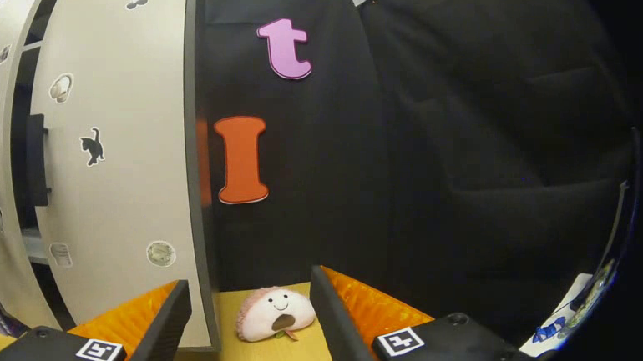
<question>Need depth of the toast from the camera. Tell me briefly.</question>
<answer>I can't find the toast in this picture.</answer>
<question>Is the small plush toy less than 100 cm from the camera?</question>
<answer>Yes</answer>
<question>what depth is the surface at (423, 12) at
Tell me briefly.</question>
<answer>The distance from the camera to the surface at (423, 12) is 79 cm.</answer>
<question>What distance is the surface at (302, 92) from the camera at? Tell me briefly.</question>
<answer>Seen from the camera, the surface at (302, 92) lies at a depth of 89 cm.</answer>
